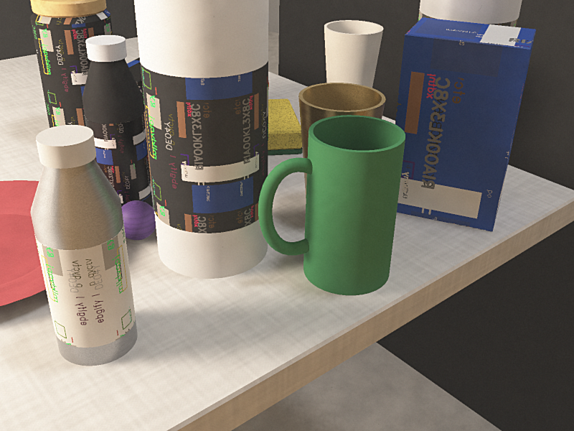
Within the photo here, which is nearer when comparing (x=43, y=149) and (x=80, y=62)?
(x=43, y=149)

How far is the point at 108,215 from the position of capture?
1.188 feet

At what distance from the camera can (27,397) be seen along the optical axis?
1.238 ft

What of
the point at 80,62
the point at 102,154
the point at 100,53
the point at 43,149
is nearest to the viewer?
the point at 43,149

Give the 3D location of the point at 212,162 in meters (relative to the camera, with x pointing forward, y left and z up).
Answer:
(0.437, 0.050, 0.036)

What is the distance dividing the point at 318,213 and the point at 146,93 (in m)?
0.143

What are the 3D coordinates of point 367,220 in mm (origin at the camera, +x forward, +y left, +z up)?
(438, -55, -3)

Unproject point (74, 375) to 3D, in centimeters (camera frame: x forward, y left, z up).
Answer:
(39.4, 13.0, -9.8)

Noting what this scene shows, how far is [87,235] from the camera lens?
0.357 m

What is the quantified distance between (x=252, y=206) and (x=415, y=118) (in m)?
0.162

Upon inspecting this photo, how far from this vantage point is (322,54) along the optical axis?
1226 mm

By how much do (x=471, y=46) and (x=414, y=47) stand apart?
1.72 inches

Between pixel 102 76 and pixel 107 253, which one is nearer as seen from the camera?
pixel 107 253

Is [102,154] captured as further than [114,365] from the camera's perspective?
Yes

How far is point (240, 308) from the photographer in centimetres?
45.4

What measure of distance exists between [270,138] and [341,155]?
26.0 cm

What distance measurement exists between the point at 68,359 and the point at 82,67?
0.339 m

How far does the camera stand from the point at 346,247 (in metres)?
0.449

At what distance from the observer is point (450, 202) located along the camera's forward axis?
55.2 centimetres

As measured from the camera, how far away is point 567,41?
85.5 cm

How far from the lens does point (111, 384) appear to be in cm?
38.7

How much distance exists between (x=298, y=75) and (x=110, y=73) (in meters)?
0.833

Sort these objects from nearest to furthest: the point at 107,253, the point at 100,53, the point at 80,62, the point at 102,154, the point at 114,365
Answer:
the point at 107,253 → the point at 114,365 → the point at 100,53 → the point at 102,154 → the point at 80,62
